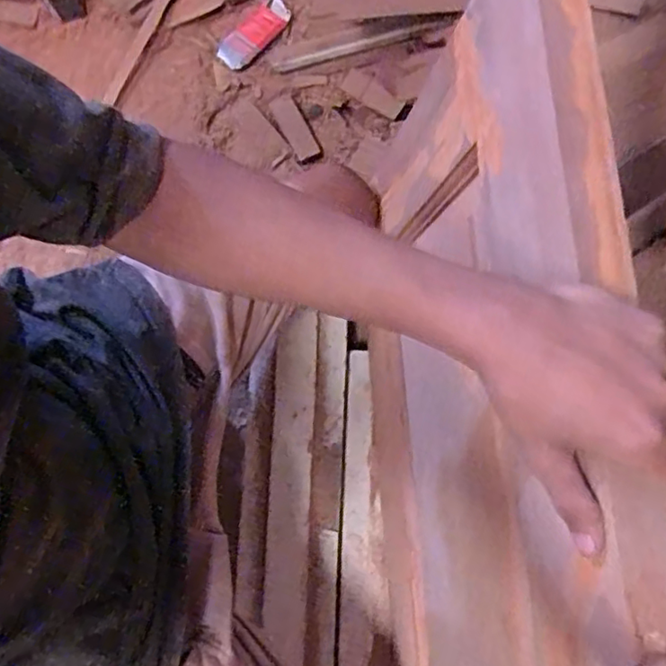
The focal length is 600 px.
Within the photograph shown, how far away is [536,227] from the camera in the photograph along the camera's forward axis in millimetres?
360

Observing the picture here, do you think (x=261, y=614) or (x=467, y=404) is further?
(x=261, y=614)

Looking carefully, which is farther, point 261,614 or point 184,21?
point 184,21

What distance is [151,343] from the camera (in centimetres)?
54.7

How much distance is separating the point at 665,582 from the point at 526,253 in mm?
192

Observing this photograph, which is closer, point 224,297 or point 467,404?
point 467,404

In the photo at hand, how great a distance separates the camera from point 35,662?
0.429m

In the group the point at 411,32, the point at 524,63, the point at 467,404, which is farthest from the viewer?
the point at 411,32

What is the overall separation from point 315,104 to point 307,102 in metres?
0.013

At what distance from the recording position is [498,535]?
45.1 centimetres

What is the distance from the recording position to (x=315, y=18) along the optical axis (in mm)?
951

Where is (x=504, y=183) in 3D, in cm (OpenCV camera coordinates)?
(11.2, -9.7, 39.0)

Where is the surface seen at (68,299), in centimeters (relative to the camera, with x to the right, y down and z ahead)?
(-24.2, -3.0, 54.3)

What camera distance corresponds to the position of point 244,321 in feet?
1.962

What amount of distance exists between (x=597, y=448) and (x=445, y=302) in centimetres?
9.9

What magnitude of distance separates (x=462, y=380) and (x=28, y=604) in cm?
36.3

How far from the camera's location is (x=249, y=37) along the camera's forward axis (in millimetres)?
940

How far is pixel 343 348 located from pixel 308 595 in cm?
30.8

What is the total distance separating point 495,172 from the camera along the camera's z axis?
15.79 inches

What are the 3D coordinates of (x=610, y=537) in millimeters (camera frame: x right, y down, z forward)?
(138, 102, 298)

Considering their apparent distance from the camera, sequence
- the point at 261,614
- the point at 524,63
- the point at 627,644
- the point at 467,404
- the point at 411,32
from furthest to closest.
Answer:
the point at 411,32 > the point at 261,614 > the point at 467,404 > the point at 524,63 > the point at 627,644

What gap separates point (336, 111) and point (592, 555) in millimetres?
768

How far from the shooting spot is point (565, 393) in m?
0.287
